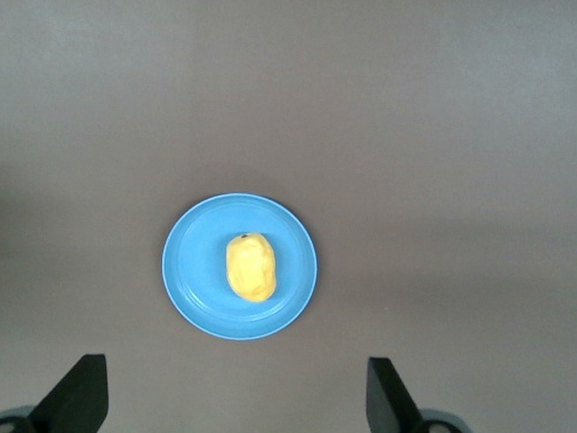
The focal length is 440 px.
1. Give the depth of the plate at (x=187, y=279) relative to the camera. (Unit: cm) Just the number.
58.7
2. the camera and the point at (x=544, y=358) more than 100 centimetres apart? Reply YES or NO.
NO
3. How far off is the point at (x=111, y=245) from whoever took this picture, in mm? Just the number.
581
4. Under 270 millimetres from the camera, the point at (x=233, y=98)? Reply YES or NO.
NO
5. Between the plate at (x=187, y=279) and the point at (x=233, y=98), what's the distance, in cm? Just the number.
24.3
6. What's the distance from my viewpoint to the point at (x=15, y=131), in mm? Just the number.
543
